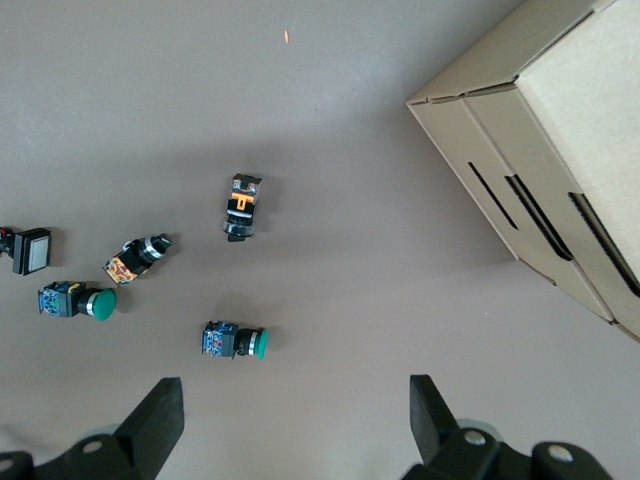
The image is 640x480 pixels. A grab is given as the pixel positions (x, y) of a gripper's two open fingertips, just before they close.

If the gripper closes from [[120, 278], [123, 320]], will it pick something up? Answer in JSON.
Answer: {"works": false, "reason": "misses"}

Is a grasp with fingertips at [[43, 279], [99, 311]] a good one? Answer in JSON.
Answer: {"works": false, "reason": "finger_hits_object"}

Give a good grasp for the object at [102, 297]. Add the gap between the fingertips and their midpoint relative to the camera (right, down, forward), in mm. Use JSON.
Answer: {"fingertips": [[80, 275], [83, 316]], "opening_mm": 58, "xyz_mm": [-303, 69, 484]}

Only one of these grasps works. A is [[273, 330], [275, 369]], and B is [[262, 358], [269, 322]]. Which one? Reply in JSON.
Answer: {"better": "B", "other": "slips"}

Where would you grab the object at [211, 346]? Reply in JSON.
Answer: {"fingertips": [[233, 309], [237, 365]]}

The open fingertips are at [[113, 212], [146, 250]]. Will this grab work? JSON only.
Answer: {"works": false, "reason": "finger_hits_object"}

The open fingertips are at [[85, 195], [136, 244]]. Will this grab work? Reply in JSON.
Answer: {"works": false, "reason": "finger_hits_object"}

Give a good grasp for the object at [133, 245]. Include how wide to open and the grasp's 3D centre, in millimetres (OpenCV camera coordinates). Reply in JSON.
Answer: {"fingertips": [[122, 234], [158, 271]], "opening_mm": 61, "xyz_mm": [-221, 14, 470]}

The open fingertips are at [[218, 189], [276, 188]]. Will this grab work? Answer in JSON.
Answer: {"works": true}

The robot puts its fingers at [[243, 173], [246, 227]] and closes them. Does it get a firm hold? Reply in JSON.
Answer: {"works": false, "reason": "finger_hits_object"}

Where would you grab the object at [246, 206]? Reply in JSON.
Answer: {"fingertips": [[222, 204], [264, 212]]}

